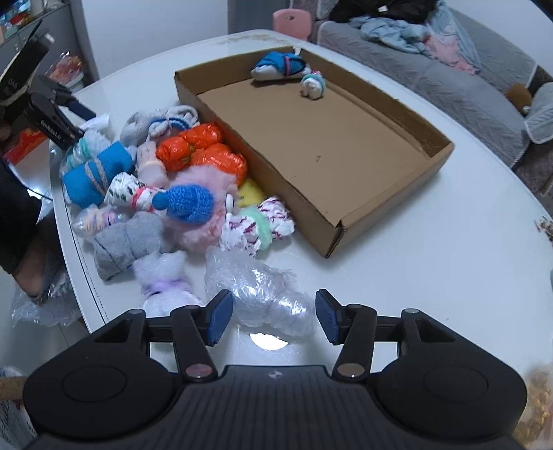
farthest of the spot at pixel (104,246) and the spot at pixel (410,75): The spot at pixel (410,75).
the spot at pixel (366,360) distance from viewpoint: 0.06 m.
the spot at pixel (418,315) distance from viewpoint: 0.08 m.
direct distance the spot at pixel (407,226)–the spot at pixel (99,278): 0.29 m.
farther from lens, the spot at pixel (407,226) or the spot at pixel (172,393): The spot at pixel (407,226).
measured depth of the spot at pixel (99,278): 0.18 m.
